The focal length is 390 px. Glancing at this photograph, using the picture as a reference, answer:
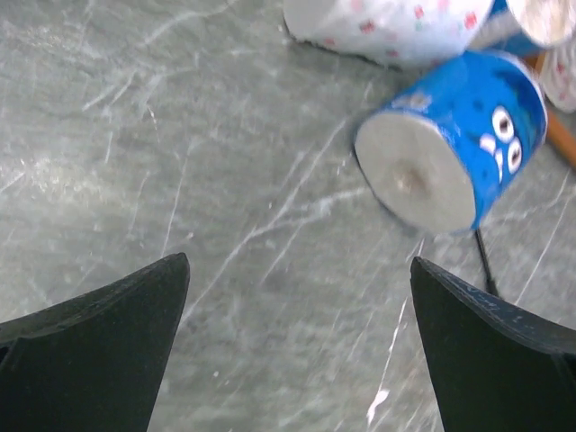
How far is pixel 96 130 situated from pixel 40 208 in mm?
56

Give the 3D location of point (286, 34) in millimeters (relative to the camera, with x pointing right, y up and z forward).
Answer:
(-1, 141, 303)

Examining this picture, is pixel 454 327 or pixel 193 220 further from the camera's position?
pixel 193 220

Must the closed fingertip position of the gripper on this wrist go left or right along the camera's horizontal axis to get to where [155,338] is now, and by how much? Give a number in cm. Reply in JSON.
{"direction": "left", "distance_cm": 4.5}

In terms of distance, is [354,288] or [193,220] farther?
[354,288]

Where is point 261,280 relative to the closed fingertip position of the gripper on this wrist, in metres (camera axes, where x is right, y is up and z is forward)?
(-0.023, -0.030, 0.142)

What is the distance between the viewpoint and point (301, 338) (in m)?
0.305

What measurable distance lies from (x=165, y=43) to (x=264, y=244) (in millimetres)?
153

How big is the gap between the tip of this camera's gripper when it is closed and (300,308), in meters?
0.165

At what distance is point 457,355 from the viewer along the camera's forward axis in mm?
100

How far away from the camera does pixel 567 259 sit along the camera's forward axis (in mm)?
467

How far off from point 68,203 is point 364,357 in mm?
253

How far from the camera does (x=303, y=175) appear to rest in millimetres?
308

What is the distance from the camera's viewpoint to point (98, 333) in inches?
3.55

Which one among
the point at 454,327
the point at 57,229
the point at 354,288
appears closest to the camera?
the point at 454,327

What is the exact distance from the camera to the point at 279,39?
30.0cm

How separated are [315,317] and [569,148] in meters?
0.365

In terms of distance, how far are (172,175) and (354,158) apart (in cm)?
14.9

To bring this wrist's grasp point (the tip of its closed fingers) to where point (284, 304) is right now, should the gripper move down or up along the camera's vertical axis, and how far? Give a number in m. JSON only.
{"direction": "down", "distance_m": 0.050}

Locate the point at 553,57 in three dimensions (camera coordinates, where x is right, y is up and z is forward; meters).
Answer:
(0.280, 0.168, 0.389)

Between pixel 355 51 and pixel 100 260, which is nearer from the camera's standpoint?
pixel 100 260

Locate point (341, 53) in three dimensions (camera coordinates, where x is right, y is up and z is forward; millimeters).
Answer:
(45, 137, 325)

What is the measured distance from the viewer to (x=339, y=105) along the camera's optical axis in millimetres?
323

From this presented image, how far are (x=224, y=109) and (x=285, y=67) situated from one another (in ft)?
0.202

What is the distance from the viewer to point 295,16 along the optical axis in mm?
283

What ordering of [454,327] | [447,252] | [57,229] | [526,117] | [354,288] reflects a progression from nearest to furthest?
[454,327] → [57,229] → [526,117] → [354,288] → [447,252]

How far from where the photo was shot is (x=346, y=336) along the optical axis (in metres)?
0.323
